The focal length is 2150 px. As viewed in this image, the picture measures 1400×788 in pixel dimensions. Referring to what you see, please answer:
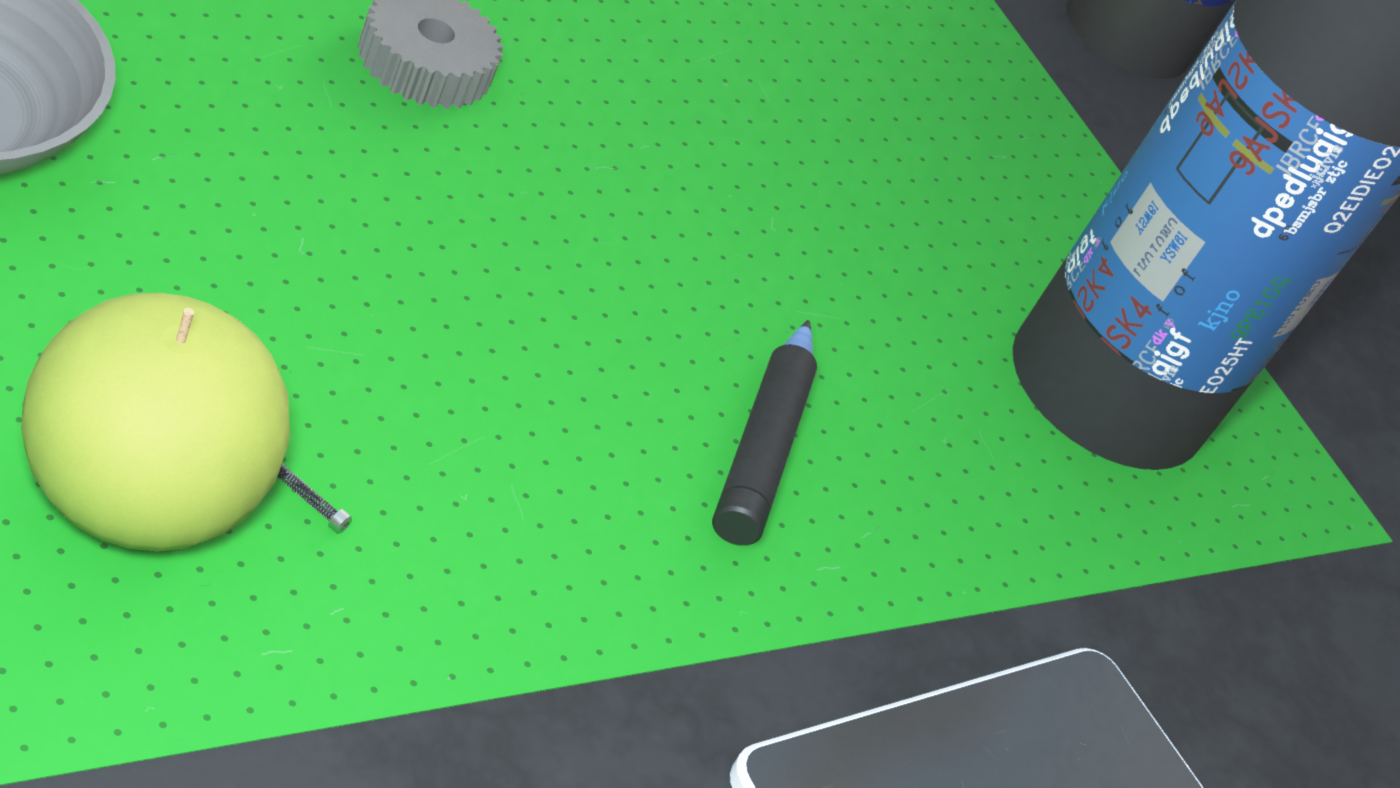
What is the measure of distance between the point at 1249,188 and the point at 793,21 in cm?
24.8

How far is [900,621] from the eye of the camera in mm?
644

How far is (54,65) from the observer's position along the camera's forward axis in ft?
2.153

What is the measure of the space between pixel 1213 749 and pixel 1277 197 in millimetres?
169

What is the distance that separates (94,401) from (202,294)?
0.115 m

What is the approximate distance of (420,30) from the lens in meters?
0.740

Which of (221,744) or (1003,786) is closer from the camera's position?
(221,744)

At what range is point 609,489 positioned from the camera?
2.091 feet

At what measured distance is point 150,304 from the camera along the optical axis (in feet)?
1.769

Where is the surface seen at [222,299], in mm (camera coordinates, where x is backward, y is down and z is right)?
(-633, -28, -141)

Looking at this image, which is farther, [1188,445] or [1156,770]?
[1188,445]

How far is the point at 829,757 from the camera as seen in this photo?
1.928 feet

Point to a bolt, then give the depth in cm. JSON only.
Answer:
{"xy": [316, 501], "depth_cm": 58.8}

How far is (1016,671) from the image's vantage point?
2.087 feet

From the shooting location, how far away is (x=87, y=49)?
651 millimetres

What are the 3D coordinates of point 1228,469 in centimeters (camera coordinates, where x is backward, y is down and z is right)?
(-75.2, 2.6, 18.5)

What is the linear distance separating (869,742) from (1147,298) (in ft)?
0.610

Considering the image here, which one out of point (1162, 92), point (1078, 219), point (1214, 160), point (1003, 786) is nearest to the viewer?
point (1003, 786)
